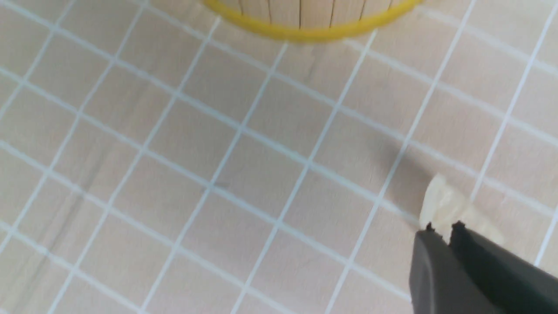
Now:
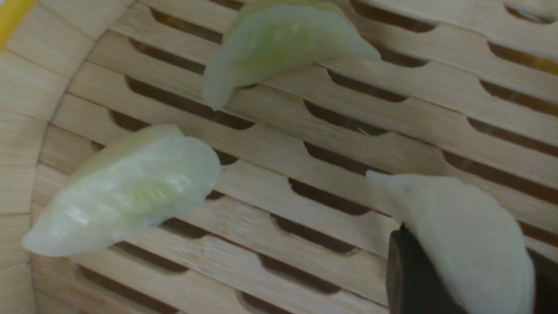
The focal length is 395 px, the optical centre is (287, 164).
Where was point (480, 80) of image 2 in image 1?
out of view
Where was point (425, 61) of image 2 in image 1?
out of view
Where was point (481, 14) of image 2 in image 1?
out of view
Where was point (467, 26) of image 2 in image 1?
out of view
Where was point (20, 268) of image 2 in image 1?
out of view
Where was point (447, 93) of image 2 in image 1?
out of view
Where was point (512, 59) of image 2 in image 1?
out of view
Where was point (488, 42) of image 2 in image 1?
out of view
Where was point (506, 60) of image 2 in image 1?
out of view
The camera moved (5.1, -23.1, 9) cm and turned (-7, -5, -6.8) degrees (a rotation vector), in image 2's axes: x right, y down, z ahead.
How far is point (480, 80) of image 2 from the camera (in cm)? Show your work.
In image 1: out of view, so can't triangulate
Depth ≈ 14.5 cm
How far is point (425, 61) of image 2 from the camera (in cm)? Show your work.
In image 1: out of view, so can't triangulate
Depth ≈ 14.8 cm
